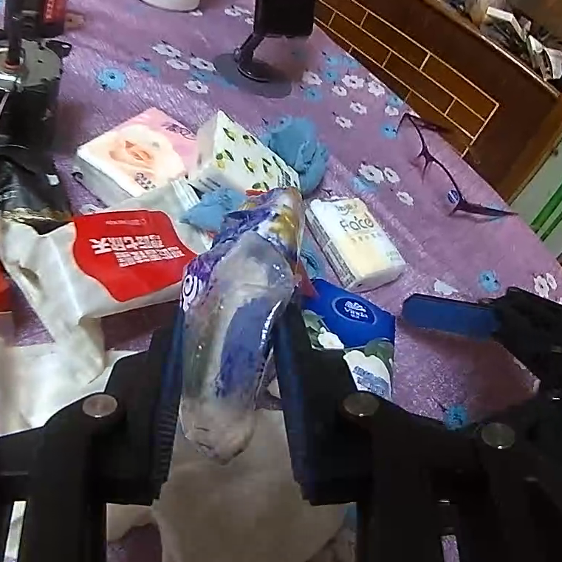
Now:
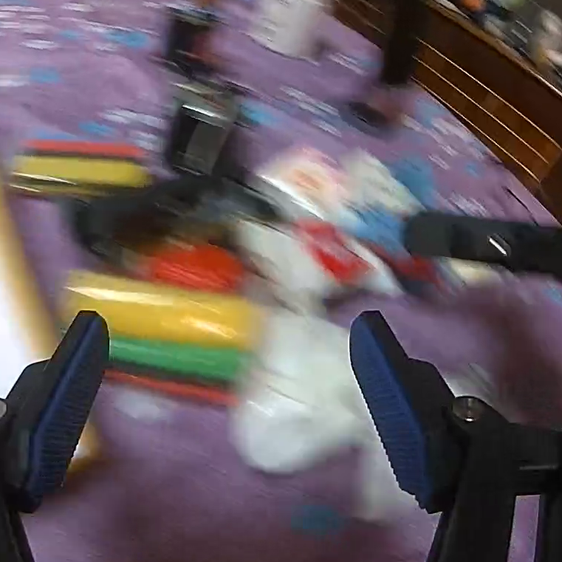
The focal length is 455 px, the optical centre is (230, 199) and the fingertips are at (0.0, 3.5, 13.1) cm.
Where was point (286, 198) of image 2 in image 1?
[99, 179]
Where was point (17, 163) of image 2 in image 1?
out of view
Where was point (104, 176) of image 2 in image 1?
out of view
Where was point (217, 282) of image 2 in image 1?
out of view
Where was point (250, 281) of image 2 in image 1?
[6, 301]
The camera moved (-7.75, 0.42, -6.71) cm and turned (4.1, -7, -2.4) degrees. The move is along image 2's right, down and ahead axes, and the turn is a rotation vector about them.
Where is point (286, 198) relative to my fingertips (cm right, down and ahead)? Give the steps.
In image 1: (99, 179)
Lens distortion: small
Without the rotation = (99, 179) rotated by (-4.1, 7, 2.4) degrees = (158, 208)
Disparity in x = 158 - 286 = -128 px
Pixels from centre = 158 - 230 = -72 px
Depth = (focal length * move right - pixels from centre * move ahead) / disparity = (455 * (-7.75) - (-72) * (-6.71)) / (-128) = (-3526.25 - 483.12) / (-128) = -4009.37 / (-128) = 31.3 cm
Right of the camera = (x - centre x) * depth / focal length = (286 - 230) * 31.3 / 455 = 3.9 cm
Down from the camera = (y - centre y) * depth / focal length = (198 - 199) * 31.3 / 455 = -0.1 cm
From the fingertips = (right, down, depth) - fingertips = (3.9, -0.1, 31.3) - (0.0, 3.5, 13.1) = (3.9, -3.6, 18.2) cm
Between the fingers? no
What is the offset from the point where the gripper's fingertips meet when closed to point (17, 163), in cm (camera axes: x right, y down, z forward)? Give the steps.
In image 1: out of view, so can't triangulate
Estimated depth: about 26.2 cm
Right of the camera: about -13.3 cm
Down from the camera: about -2.2 cm
From the fingertips = (right, down, depth) - fingertips = (-13.3, -2.2, 26.2) - (0.0, 3.5, 13.1) = (-13.3, -5.7, 13.1) cm
Between the fingers? no
